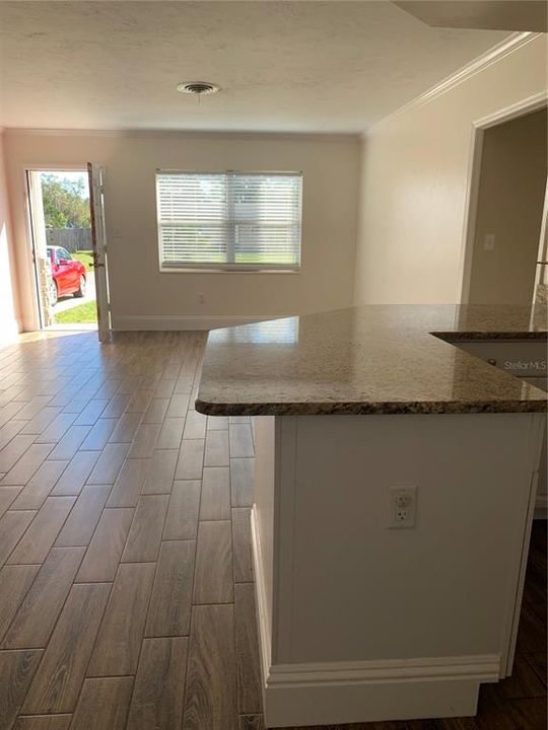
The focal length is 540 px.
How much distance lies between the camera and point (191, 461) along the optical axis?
10.3ft

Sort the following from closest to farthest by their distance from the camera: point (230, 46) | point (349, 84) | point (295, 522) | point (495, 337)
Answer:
point (295, 522) → point (495, 337) → point (230, 46) → point (349, 84)

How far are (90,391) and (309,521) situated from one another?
353cm

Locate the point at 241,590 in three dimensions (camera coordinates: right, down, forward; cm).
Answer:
(-12, 84, 201)

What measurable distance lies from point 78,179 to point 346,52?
6.44 m

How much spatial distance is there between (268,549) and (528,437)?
2.59 ft

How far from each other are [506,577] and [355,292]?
5879mm

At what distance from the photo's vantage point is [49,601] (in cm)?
194

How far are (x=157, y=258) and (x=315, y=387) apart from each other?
5958 millimetres

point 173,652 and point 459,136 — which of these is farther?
point 459,136

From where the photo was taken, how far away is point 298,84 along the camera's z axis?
4.23 m

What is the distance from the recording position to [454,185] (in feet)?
13.1

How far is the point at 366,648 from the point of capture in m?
1.44

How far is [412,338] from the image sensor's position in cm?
197

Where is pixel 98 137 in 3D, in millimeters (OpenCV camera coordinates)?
(-2100, -2733, 6465)

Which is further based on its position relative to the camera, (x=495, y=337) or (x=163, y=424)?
(x=163, y=424)

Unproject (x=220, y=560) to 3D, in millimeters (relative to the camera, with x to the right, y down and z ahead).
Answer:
(-218, 798, 2201)

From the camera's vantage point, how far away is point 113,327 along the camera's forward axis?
7.00 m

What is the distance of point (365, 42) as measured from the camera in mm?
3225

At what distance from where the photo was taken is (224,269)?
7004 millimetres

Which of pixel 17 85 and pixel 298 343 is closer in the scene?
pixel 298 343

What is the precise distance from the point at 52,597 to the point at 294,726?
3.32 ft

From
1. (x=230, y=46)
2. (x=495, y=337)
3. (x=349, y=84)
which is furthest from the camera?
(x=349, y=84)
